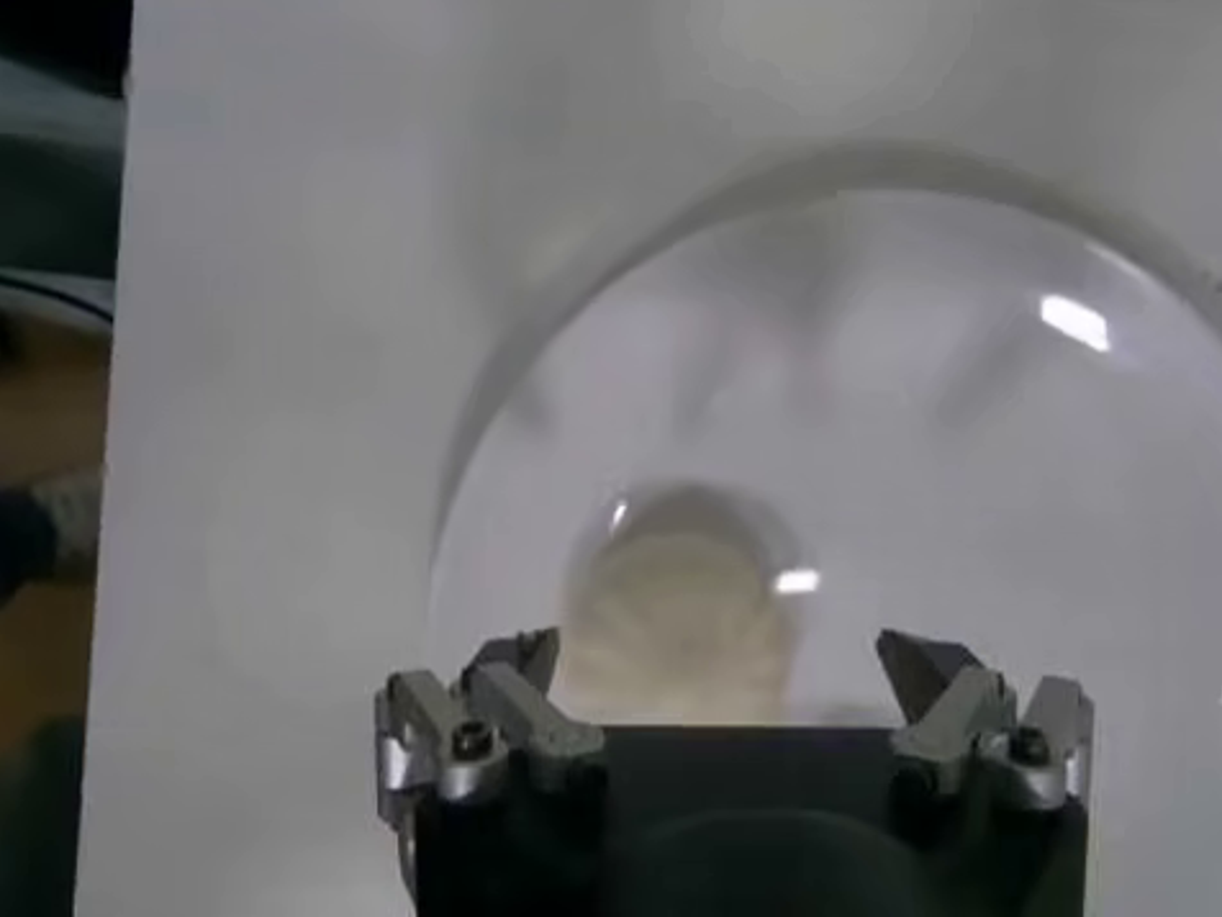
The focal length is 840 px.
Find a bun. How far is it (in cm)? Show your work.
Pixel: (671, 602)
Endpoints: (563, 628), (794, 628)
Apparent size = 794 − 563 = 231 px
Actual size ≈ 8.5 cm
Depth = focal length × actual size ÷ apparent size = 840 × 8.5 ÷ 231 = 30.9 cm
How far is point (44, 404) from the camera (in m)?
1.125
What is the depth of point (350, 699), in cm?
31.2
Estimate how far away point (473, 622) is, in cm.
30.0
